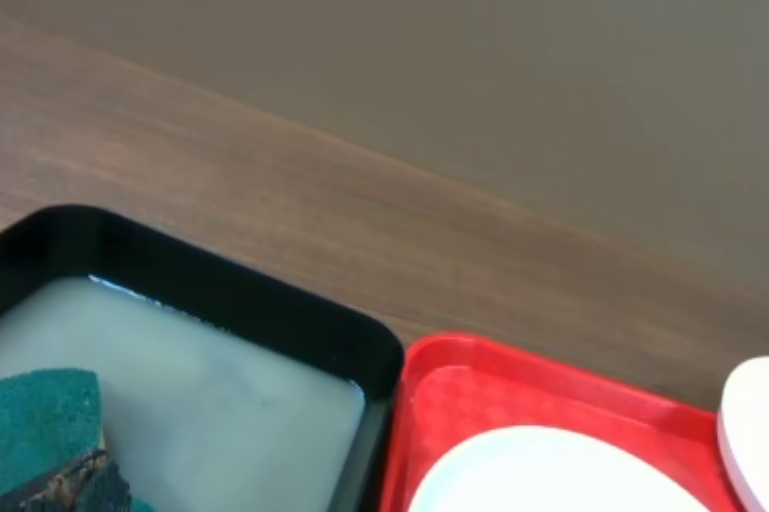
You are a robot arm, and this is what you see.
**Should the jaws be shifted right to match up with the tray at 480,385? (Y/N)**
Y

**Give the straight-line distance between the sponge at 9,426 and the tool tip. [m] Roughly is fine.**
0.20 m

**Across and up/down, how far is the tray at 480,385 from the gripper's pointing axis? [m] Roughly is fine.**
0.01 m to the right / 0.17 m down

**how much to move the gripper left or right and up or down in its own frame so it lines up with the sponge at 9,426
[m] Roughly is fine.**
0.15 m to the left / 0.08 m down

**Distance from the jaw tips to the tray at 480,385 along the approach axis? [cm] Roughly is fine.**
24 cm

